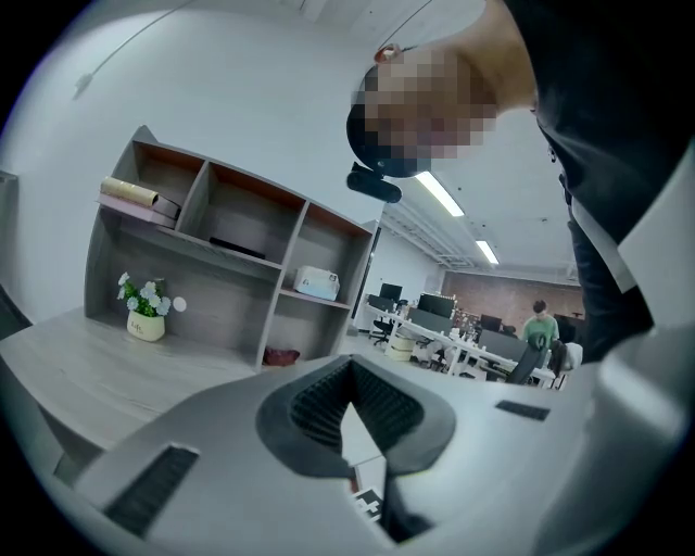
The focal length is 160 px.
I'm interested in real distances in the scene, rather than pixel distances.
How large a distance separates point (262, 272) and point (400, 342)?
98.64 inches

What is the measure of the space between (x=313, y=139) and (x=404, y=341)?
2.757 m

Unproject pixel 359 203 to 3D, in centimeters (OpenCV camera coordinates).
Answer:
(4.8, -30.9, 63.6)

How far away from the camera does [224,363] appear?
0.380 metres

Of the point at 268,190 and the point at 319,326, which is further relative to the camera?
the point at 319,326

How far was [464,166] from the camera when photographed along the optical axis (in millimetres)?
1521

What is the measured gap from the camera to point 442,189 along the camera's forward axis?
1.574 metres

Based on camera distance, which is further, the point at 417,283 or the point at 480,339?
the point at 417,283

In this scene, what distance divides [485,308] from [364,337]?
11.358 ft

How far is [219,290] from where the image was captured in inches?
17.15

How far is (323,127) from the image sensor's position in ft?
1.676

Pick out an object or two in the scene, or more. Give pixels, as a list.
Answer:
- seated person (538, 327)
- small flower pot (144, 323)

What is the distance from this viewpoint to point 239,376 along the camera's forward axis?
1.184 ft

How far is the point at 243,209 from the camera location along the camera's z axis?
1.449 feet

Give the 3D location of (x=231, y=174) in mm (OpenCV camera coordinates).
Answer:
(-317, -285, 345)

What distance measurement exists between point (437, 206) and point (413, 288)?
233.0 centimetres

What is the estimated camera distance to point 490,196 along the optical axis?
174.7 cm
